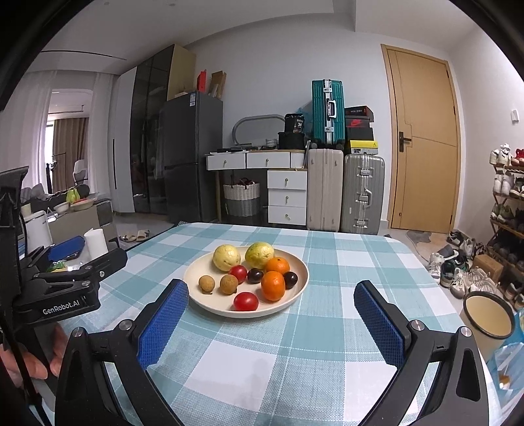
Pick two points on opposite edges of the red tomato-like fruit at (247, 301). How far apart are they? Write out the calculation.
Physical size ≈ 3.2 cm
Endpoints: (233, 301), (258, 301)
Size in the image = 258 - 233 = 25 px
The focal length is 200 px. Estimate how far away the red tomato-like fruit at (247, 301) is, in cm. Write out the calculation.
Depth = focal length * physical size / size in the image = 200 * 3.2 / 25 = 25.6 cm
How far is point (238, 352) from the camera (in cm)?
18.8
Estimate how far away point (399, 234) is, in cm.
181.6
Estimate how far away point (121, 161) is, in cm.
236.0
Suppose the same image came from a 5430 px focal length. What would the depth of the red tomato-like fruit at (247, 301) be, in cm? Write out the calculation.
Depth = focal length * physical size / size in the image = 5430 * 3.2 / 25 = 695.0 cm
